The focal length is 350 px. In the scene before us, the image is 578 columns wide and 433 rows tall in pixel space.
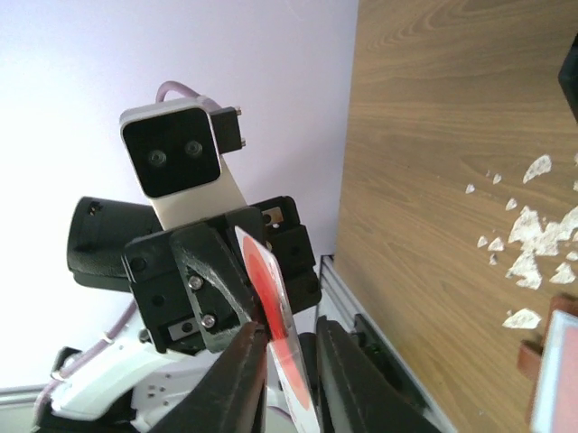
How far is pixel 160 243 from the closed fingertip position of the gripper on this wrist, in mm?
107

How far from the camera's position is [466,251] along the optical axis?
34.1 cm

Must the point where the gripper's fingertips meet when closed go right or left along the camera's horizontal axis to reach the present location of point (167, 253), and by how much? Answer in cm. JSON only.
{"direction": "left", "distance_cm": 6.3}

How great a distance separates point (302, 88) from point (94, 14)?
36.1 centimetres

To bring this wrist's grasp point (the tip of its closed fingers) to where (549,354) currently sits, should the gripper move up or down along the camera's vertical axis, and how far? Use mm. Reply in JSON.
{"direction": "down", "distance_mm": 60}

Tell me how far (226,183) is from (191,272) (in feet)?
0.173

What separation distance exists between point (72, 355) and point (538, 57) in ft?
1.791

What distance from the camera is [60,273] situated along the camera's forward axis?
0.675 meters

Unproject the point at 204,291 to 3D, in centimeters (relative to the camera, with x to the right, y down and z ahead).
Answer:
(-4.2, 3.6, 17.3)

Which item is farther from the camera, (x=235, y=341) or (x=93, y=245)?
(x=93, y=245)

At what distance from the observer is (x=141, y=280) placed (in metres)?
0.177

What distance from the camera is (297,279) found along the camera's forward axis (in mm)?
203

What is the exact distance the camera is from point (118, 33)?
1.895 feet

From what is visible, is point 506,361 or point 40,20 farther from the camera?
point 40,20

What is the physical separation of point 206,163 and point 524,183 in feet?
0.810

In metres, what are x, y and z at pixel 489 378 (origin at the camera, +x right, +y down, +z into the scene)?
(0.178, 0.144, 0.312)

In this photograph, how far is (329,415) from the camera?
0.079 m

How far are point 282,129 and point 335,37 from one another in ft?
0.623

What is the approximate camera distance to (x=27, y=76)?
22.42 inches

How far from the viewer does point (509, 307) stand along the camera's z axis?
291mm

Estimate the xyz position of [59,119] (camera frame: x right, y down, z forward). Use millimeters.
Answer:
(-395, -168, 597)

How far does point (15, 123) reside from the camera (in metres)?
0.585

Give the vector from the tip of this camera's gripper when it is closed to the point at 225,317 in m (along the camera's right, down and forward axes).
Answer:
(-0.033, 0.017, 0.079)

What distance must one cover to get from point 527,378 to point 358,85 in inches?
19.13

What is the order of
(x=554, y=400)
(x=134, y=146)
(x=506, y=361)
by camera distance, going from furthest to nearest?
(x=506, y=361) → (x=554, y=400) → (x=134, y=146)

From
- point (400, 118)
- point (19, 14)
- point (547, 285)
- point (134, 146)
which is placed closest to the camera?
point (134, 146)

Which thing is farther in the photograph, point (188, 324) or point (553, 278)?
point (553, 278)
